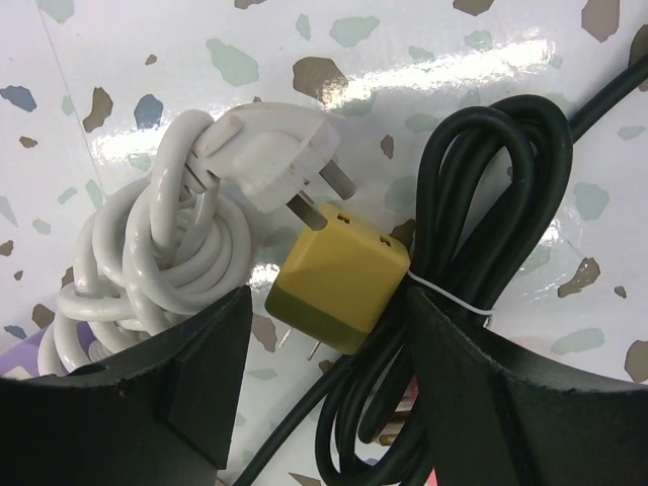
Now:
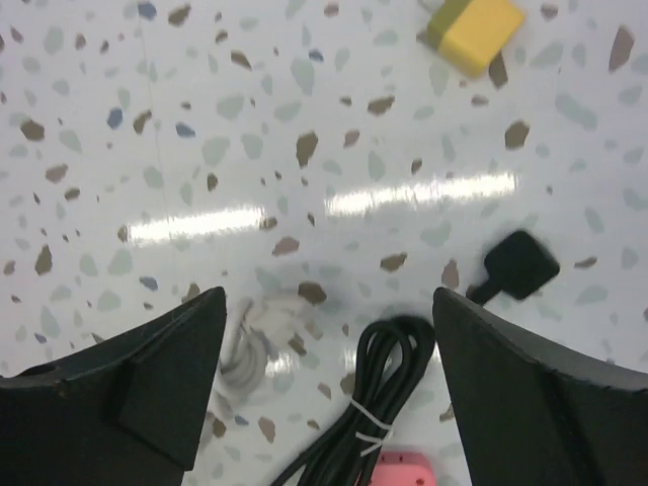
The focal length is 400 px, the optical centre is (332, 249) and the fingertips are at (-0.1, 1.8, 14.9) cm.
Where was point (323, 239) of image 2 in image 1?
out of view
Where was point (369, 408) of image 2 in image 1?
[445, 286]
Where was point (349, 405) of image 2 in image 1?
[402, 283]
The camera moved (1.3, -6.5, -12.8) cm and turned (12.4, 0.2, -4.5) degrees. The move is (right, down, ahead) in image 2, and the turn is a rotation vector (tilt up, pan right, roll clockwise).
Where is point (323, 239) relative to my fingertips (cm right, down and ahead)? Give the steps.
In image 1: out of view, so can't triangulate
Depth ≈ 28.4 cm
Right of the camera = (x - centre x) × depth / focal length = (323 - 332) × 28.4 / 400 = -0.6 cm
Down from the camera = (y - centre y) × depth / focal length = (239 - 249) × 28.4 / 400 = -0.7 cm
From the fingertips = (right, down, depth) - fingertips = (-0.6, -0.7, 28.4) - (-0.1, 1.8, 14.9) = (-0.5, -2.5, 13.5) cm
Between the fingers? no
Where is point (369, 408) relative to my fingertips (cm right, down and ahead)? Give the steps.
In image 1: (445, 286)
Lens distortion: small
Corrected for the turn = (445, 286) rotated by (-12.4, -0.2, 4.5) degrees = (442, 386)
Parallax in x = 442 - 369 = 73 px
Pixels from centre = 442 - 332 = 110 px
Depth = (focal length × move right - pixels from centre × move ahead) / parallax = (400 × 1.3 - 110 × (-12.8)) / 73 = (520 - (-1408)) / 73 = 1928 / 73 = 26.4 cm
Right of the camera = (x - centre x) × depth / focal length = (369 - 332) × 26.4 / 400 = 2.4 cm
Down from the camera = (y - centre y) × depth / focal length = (408 - 249) × 26.4 / 400 = 10.5 cm
From the fingertips = (right, down, depth) - fingertips = (2.4, 10.5, 26.4) - (-0.1, 1.8, 14.9) = (2.5, 8.7, 11.5) cm
Between the fingers? no
